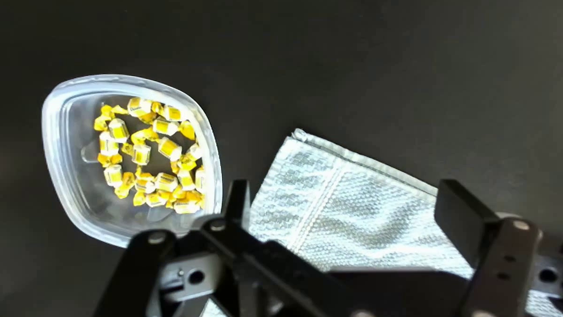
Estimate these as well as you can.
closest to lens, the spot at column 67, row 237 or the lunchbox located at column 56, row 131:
the lunchbox located at column 56, row 131
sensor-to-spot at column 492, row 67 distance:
0.282 metres
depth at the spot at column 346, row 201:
0.348 metres
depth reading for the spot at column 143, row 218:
0.404 metres
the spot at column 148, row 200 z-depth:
0.386 metres
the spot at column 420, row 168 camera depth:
0.324 metres
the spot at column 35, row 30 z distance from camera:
0.349 metres
